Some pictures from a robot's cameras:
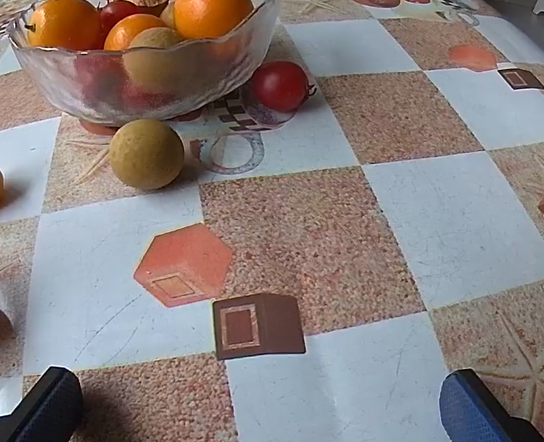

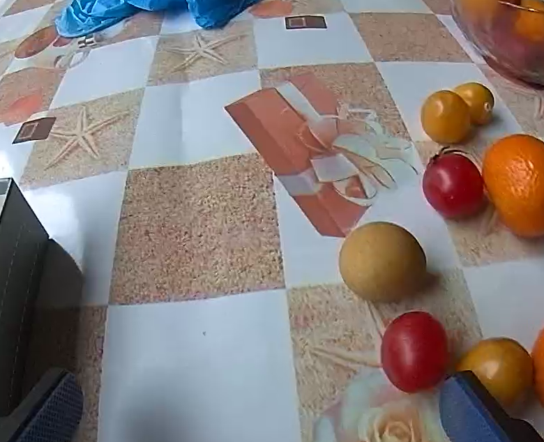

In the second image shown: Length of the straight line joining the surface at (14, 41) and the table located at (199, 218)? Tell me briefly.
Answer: It's about 0.276 metres.
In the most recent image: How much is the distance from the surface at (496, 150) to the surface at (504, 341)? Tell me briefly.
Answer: Approximately 0.068 metres.
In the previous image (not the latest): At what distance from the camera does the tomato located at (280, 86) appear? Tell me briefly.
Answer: Maybe 0.175 metres.
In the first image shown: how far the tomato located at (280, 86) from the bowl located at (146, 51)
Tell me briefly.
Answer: Estimated: 0.060 metres.
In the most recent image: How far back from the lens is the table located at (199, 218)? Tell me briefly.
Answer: 0.162 metres, roughly.
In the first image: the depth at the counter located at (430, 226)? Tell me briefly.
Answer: I'd say 0.146 metres.
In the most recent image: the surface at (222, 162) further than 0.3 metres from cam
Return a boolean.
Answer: False
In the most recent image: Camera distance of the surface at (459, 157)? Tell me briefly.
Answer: Depth: 0.145 metres.
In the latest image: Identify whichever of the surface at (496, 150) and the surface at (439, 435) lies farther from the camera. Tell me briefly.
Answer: The surface at (496, 150) is more distant.
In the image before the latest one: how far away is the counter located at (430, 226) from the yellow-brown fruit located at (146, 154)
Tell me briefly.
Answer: 0.102 metres or so.
